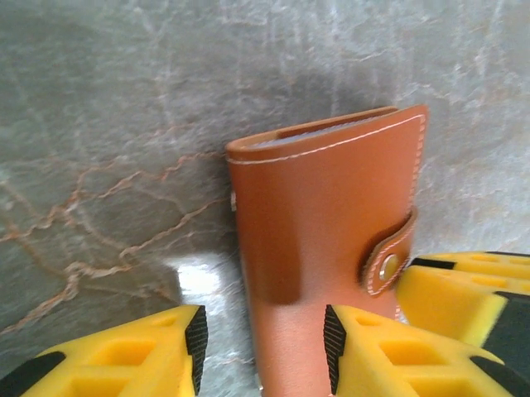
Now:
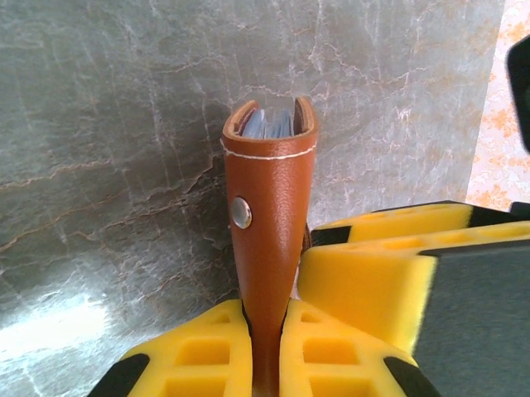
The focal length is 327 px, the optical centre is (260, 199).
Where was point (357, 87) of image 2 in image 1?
[510, 97]
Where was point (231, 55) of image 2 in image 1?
[409, 48]
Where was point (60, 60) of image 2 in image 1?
[275, 39]
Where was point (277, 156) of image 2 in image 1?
moved
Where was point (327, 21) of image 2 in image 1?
[502, 19]
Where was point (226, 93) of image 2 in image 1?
[395, 88]
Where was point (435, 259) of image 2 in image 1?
moved
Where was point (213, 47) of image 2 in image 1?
[395, 39]
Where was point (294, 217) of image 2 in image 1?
moved
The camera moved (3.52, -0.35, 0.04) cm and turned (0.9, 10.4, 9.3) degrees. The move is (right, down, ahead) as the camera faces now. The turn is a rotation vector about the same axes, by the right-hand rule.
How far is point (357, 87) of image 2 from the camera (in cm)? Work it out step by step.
In image 1: (510, 97)
Lens distortion: small
With the camera's turn undone = (510, 97) rotated by (-0.9, -10.4, -9.3) degrees = (409, 83)
Shift in x = 409 - 357 = 52 px
Pixels from centre = 409 - 260 = 149 px
Depth = (focal length * move right - pixels from centre * move ahead) / shift = (327 * 3.52 - 149 * 0.04) / 52 = (1151.04 - 5.96) / 52 = 1145.08 / 52 = 22.0 cm
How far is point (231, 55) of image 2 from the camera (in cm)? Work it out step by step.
In image 1: (409, 48)
Lens distortion: small
With the camera's turn undone = (409, 48) rotated by (-0.9, -10.4, -9.3) degrees = (318, 46)
Shift in x = 318 - 231 = 87 px
Pixels from centre = 318 - 260 = 58 px
Depth = (focal length * move right - pixels from centre * move ahead) / shift = (327 * 3.52 - 58 * 0.04) / 87 = (1151.04 - 2.32) / 87 = 1148.72 / 87 = 13.2 cm
